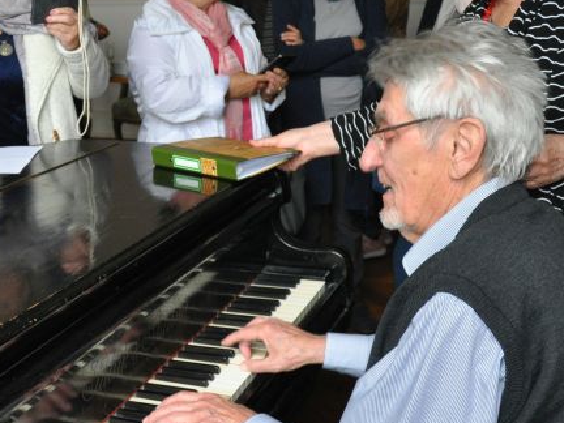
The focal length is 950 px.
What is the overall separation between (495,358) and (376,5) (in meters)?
3.23

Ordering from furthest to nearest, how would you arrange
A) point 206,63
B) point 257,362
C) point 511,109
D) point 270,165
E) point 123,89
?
point 123,89
point 206,63
point 270,165
point 257,362
point 511,109

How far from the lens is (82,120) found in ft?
10.4

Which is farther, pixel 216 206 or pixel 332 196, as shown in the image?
pixel 332 196

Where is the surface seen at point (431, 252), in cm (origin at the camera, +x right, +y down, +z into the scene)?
(22, 6, 146)

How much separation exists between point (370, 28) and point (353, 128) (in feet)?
6.73

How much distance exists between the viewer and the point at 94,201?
6.63ft

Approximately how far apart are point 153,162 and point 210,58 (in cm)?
112

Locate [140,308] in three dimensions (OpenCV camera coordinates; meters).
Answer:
(-0.25, 0.17, 1.65)

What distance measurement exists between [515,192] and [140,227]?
0.72 meters

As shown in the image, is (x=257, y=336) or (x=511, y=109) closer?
(x=511, y=109)

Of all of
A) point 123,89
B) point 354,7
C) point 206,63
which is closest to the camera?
point 206,63

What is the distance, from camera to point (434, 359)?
1.23 m

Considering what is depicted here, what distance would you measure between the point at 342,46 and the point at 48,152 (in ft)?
6.07

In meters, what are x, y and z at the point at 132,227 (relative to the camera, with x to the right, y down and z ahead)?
(-0.28, 0.03, 1.80)

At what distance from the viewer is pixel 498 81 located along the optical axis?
4.65 ft

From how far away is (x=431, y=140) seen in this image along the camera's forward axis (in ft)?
4.72

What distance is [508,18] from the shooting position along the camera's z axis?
6.82 ft

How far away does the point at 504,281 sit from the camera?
1262mm

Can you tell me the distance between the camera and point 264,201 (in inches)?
88.2

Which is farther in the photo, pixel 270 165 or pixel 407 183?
pixel 270 165

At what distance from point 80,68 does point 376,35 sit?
174 cm

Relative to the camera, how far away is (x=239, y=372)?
179cm
